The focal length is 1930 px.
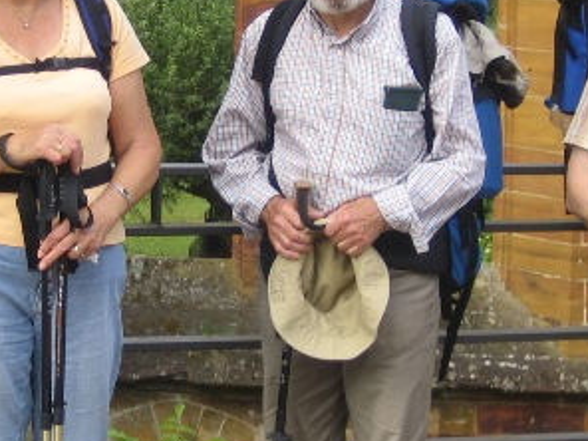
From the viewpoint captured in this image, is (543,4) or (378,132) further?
(543,4)

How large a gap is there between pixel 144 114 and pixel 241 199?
0.28 meters

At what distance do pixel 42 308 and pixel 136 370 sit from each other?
5181 mm

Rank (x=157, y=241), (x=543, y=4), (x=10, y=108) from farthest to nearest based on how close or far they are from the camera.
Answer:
(x=157, y=241) → (x=543, y=4) → (x=10, y=108)

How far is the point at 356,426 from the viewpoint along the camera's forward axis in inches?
164

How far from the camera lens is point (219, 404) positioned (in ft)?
29.8

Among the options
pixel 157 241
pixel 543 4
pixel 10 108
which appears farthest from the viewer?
pixel 157 241

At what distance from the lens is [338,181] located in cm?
401

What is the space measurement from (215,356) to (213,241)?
5.08 meters

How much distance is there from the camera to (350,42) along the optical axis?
160 inches

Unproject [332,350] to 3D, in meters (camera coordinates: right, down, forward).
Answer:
(0.08, 0.27, 3.99)

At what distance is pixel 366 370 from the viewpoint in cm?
411

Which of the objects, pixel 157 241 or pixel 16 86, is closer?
pixel 16 86

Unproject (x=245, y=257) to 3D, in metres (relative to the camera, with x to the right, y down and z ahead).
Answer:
(-0.24, 0.18, 9.56)

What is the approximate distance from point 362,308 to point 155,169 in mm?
520

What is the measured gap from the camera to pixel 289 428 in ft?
14.0

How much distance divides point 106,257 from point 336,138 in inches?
21.4

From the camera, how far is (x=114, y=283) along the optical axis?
3921 millimetres

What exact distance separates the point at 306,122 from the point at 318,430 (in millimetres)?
696

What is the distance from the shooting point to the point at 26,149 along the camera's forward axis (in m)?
3.67

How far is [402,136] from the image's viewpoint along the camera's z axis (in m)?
4.01

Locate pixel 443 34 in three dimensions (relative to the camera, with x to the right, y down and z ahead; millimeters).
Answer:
(313, -388, 4042)
